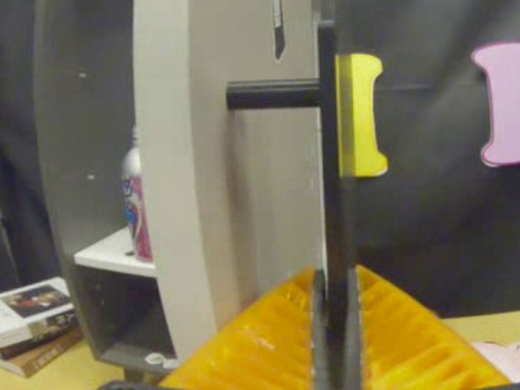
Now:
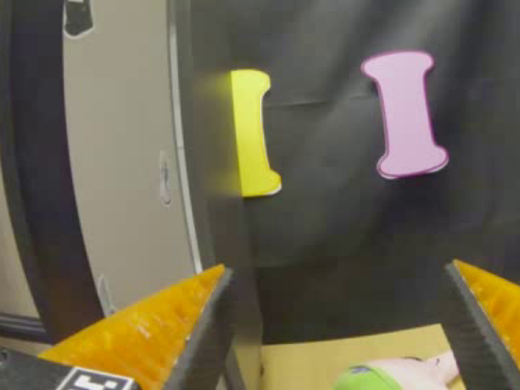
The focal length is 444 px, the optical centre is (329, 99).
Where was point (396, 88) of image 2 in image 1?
[504, 78]
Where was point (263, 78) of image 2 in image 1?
[376, 63]
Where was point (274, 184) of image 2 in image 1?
[381, 166]
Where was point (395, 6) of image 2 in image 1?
out of view
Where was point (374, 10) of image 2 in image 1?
[484, 0]
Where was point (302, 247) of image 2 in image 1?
[403, 224]
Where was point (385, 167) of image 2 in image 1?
[489, 155]
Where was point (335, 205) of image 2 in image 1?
[438, 189]
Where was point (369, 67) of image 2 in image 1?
[478, 56]
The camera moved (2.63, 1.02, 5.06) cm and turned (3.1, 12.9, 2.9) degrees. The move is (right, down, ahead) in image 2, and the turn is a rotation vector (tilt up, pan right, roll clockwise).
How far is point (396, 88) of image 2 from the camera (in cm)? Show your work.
Match in image 1: (504, 78)
Lens distortion: too large to triangulate
Estimated depth ≈ 98.6 cm
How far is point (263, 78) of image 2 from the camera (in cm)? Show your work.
Match in image 1: (376, 63)
Lens distortion: too large to triangulate
Estimated depth ≈ 98.1 cm
